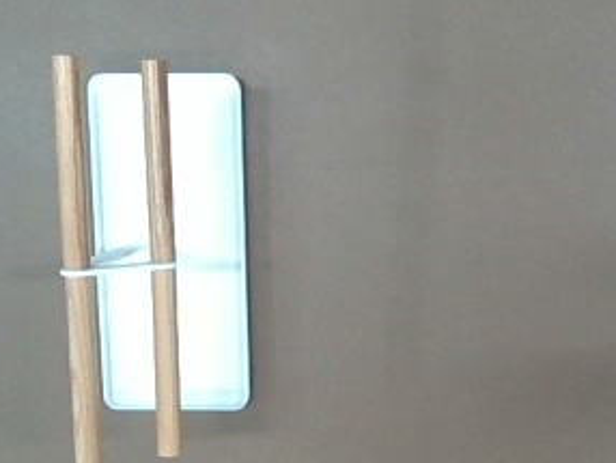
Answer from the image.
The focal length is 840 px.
i need the depth for the spot at pixel column 20, row 386
(Unit: centimeters)
64.3
What is the distance between the spot at pixel column 434, row 246 and the spot at pixel column 343, row 67, measured point to point in centimeters?
14.1
What's the distance to the spot at pixel column 365, row 138 from the camera position in centimeters?
59.8
Please give distance of the spot at pixel column 610, row 304 from the spot at pixel column 20, row 386. (Unit: centimeters)
43.9
